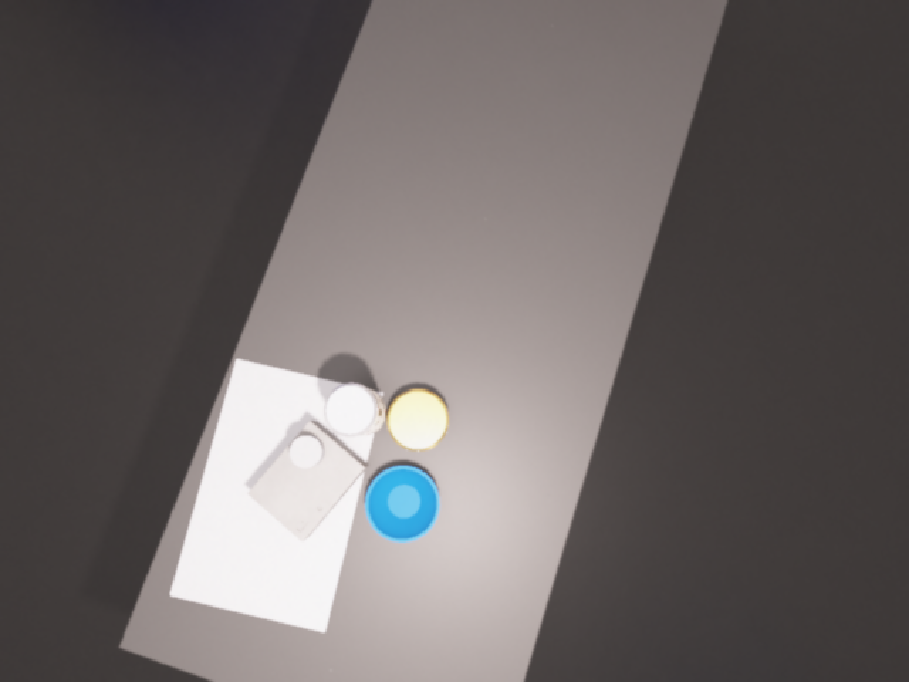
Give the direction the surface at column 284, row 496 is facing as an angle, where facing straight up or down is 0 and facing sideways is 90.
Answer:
Roughly 0 degrees
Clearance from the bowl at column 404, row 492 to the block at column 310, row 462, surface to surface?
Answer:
Roughly 1.9 centimeters
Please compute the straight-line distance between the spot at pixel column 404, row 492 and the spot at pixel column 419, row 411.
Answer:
Roughly 11.8 centimeters
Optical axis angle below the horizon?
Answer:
Roughly 82 degrees
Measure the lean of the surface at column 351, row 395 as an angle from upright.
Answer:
Roughly 90 degrees
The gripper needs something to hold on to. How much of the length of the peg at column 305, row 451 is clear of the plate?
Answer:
Roughly 2.5 centimeters
